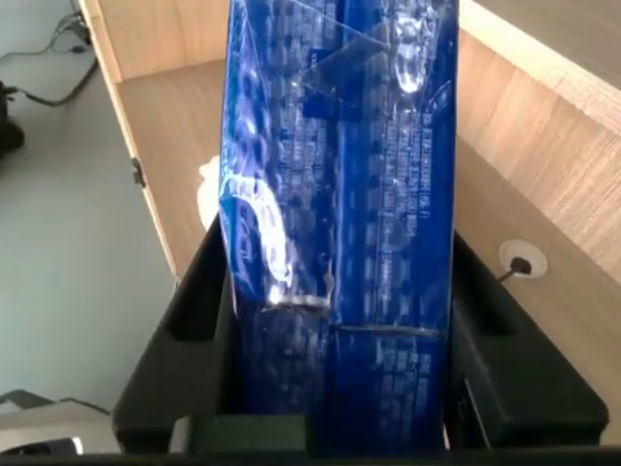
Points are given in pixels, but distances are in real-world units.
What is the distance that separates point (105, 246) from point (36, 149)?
679 millimetres

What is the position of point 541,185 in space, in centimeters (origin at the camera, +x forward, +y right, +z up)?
(59.1, 31.2, 6.5)

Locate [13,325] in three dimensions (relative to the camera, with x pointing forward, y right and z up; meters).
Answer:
(1.245, -0.911, -0.283)

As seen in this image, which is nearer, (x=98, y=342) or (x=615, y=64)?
(x=615, y=64)

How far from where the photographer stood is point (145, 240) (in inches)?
57.14

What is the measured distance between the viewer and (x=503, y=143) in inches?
24.60

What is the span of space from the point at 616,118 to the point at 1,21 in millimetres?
3122

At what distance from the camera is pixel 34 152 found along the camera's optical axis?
67.93 inches

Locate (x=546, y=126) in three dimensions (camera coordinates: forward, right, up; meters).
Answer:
(0.557, 0.301, 0.137)

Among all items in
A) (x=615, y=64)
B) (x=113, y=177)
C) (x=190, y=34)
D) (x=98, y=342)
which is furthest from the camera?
(x=113, y=177)

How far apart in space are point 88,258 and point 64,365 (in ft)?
1.236

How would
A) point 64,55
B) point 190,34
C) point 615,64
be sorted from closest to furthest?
1. point 615,64
2. point 190,34
3. point 64,55

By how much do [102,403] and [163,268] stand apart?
440 millimetres

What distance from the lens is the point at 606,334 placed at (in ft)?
1.652

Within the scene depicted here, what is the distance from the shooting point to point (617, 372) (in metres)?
0.474

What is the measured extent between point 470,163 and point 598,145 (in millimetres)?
195

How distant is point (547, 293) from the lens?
21.01 inches

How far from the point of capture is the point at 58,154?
1720 mm

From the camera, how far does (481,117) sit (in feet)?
2.121

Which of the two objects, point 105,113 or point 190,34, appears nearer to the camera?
point 190,34

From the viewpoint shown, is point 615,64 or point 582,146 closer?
point 615,64

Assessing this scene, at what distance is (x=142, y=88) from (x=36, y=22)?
233.4cm

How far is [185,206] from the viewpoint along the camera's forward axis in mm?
571
